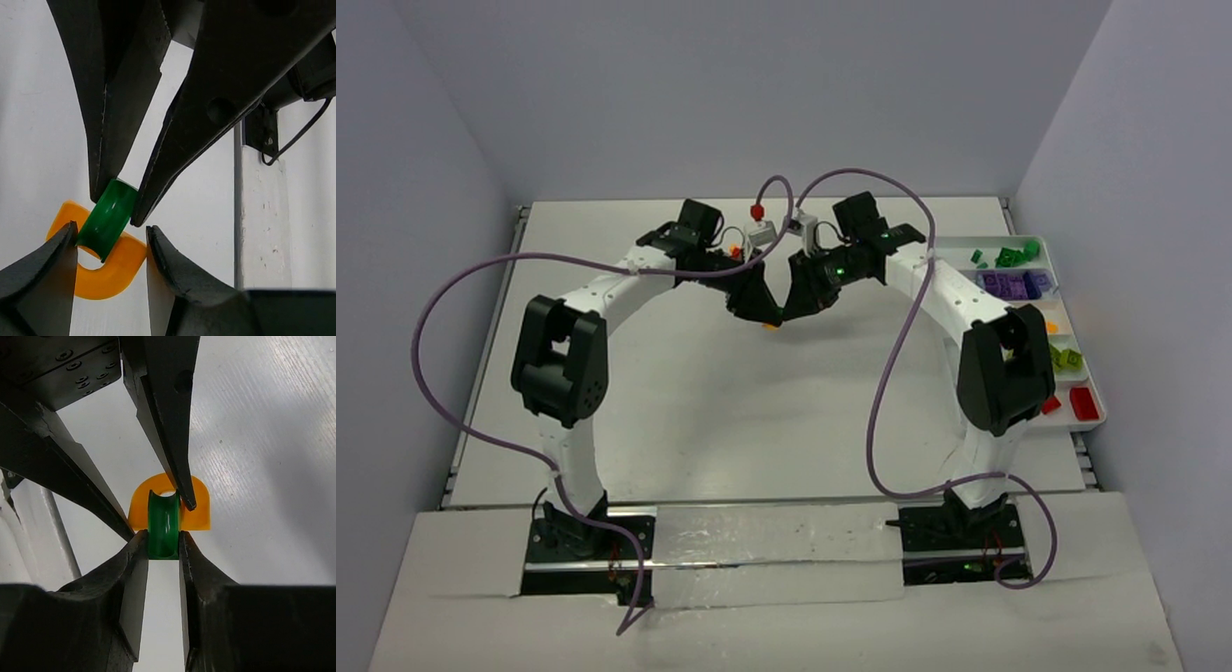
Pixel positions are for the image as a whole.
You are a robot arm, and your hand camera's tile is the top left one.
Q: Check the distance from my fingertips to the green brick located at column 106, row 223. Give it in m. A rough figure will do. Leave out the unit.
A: 0.02
